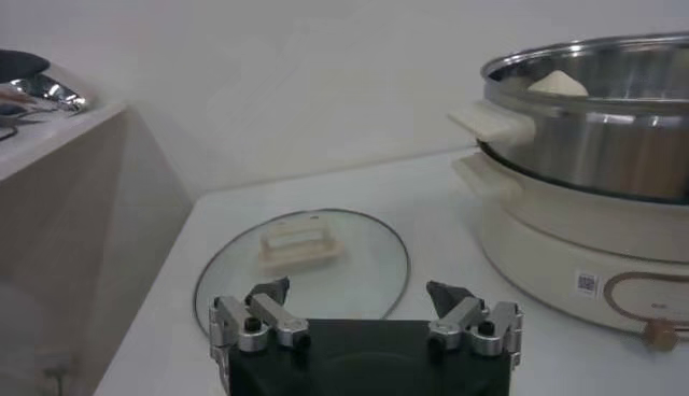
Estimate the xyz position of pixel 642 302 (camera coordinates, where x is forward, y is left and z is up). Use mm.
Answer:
(297, -251, -88)

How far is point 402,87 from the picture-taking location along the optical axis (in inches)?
25.89

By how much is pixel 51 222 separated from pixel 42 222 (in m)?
0.016

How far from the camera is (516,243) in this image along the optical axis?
14.32 inches

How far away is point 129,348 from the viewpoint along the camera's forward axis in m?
0.395

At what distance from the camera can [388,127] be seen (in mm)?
692

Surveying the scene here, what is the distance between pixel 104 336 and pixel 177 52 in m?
0.728

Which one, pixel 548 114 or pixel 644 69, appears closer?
pixel 548 114

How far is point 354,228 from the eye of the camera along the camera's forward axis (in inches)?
20.92

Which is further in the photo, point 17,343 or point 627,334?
point 17,343

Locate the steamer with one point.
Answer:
(587, 118)

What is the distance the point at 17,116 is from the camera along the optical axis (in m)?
0.531

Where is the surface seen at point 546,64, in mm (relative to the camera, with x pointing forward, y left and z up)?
(433, -247, 167)

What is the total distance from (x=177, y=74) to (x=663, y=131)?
0.649m

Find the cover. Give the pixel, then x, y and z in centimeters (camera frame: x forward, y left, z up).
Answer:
(305, 264), at (47.7, 5.5, -8.7)

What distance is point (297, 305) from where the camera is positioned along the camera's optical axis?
41.6cm

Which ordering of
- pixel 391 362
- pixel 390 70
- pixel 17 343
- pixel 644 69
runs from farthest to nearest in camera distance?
pixel 17 343 > pixel 390 70 > pixel 644 69 > pixel 391 362

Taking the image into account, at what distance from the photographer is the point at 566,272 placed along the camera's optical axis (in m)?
0.325

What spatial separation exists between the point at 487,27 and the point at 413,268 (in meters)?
0.458
